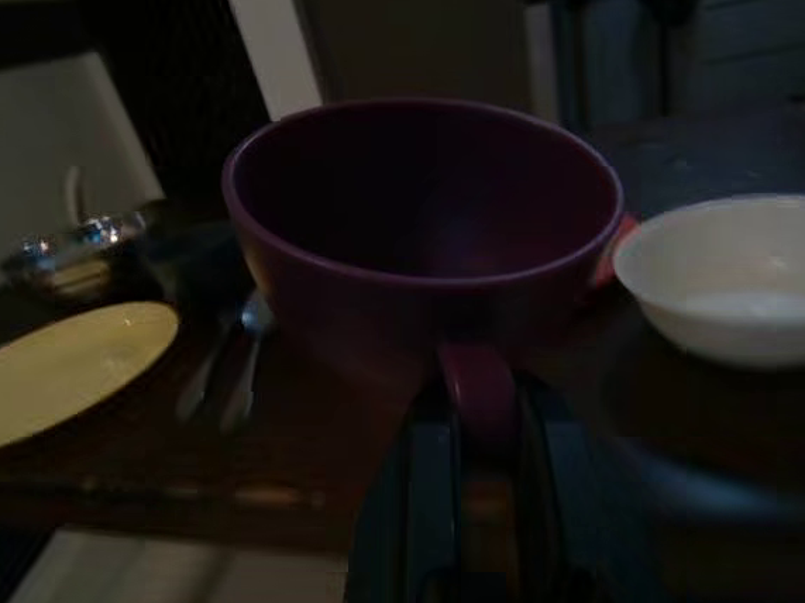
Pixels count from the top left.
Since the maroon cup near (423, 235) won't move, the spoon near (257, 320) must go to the right in the image to meet it.
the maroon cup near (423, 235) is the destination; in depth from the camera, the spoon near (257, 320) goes closer
